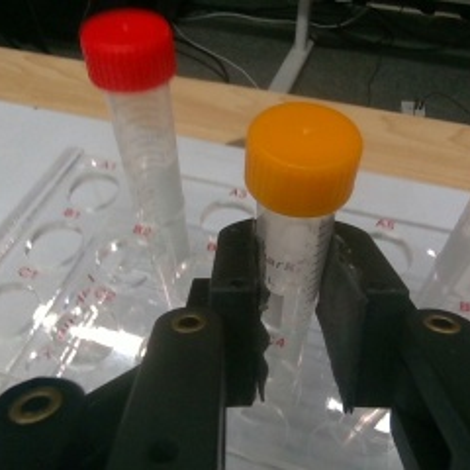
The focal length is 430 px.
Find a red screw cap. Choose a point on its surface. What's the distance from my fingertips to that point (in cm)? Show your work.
Where the fingertips would meet: pixel (281, 259), depth ≈ 11.2 cm
Red screw cap: pixel (126, 34), depth ≈ 9.6 cm
Ahead = object depth − fingertip depth = 9.6 − 11.2 = -1.6 cm
Right of the fingertips ≈ -3.6 cm
Down from the fingertips ≈ -5.2 cm
Total distance = √(ahead² + right² + down²) = √((-1.6)² + (-3.6)² + (-5.2)²) = 6.5 cm
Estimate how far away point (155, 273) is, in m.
0.124
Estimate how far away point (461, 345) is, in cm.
6.5
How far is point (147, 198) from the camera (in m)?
0.130
